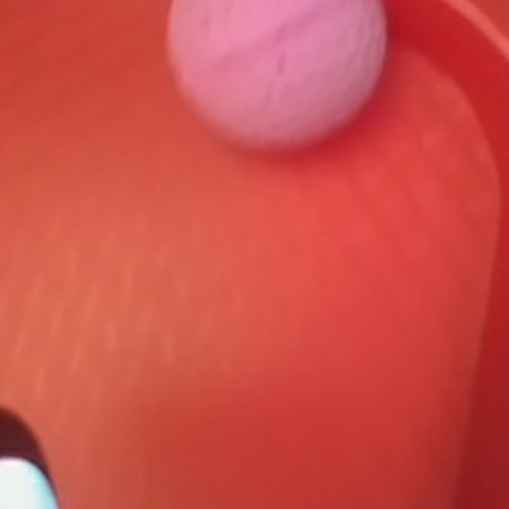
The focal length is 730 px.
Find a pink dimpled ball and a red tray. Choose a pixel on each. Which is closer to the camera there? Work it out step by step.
Pink dimpled ball: at (277, 34), depth ~ 12.1 cm
Red tray: at (102, 317), depth ~ 14.8 cm
Depths: 12.1 < 14.8
Closer: pink dimpled ball
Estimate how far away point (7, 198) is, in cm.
15.3
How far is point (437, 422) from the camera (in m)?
0.146
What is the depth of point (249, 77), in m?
0.123
